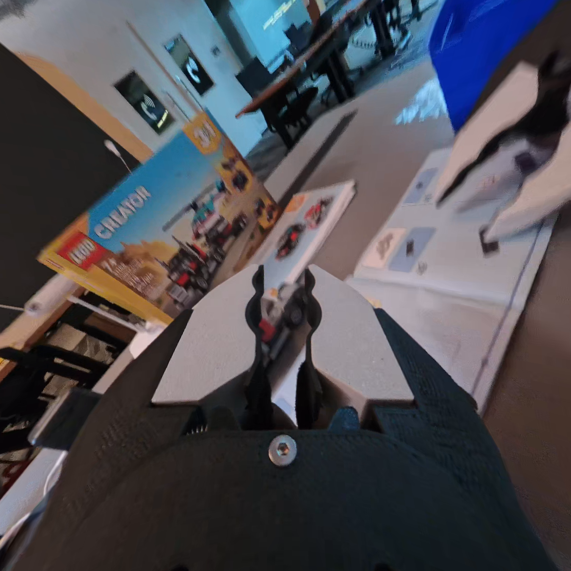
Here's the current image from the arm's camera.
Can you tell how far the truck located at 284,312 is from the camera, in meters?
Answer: 0.239 m, roughly.
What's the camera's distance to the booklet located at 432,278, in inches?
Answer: 7.5 in from the camera.
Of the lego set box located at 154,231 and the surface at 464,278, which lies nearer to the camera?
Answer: The surface at 464,278 is nearer.
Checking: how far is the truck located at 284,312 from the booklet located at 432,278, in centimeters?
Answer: They're about 13.2 cm apart.
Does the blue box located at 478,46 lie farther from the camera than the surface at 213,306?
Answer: Yes.
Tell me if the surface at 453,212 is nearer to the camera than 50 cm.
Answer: Yes.
